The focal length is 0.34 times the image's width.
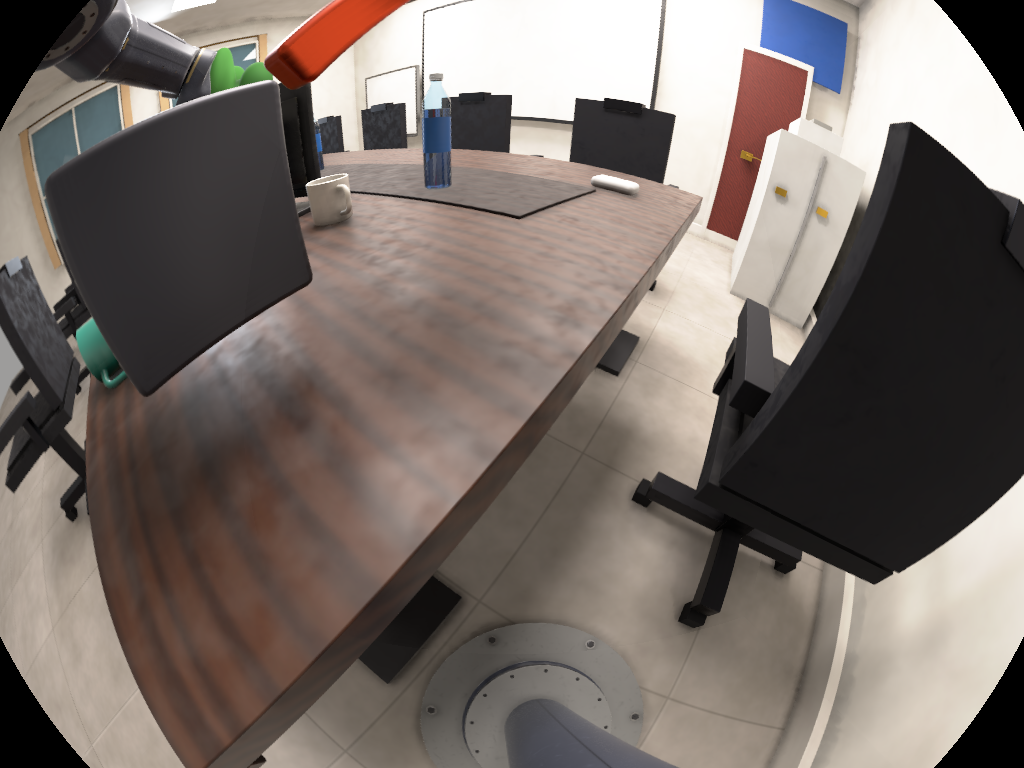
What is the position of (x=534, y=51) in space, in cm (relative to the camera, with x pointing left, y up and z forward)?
(-25.6, 378.0, 260.5)

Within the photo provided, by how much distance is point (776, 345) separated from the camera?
1.729 m

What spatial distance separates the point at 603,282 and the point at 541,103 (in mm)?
4080

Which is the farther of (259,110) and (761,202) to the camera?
(761,202)

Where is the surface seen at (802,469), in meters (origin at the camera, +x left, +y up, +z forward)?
(-0.419, -0.123, 0.361)

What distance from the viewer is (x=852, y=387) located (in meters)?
0.264

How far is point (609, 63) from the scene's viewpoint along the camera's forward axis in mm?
2357

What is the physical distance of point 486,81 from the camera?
312.5cm

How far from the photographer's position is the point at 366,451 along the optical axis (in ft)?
0.722

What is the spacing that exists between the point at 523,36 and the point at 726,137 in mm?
2540

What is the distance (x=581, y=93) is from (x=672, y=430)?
3659 mm

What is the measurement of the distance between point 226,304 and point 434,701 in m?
0.888

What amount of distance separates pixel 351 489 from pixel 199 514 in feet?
0.431

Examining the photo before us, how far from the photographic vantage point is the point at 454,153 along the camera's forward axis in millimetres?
1316

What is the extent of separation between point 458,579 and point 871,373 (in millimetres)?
982

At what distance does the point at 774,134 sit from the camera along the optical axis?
1493mm

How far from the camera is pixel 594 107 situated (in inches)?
51.80

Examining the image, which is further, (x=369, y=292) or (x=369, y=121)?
(x=369, y=121)

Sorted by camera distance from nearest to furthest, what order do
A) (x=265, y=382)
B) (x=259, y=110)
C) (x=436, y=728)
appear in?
(x=259, y=110), (x=265, y=382), (x=436, y=728)

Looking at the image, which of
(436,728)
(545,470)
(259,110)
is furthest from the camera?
(545,470)

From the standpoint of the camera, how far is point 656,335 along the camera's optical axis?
168.1 cm

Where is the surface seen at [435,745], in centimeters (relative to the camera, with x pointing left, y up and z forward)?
(17.7, -83.6, 46.4)

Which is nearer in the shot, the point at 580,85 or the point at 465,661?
the point at 465,661
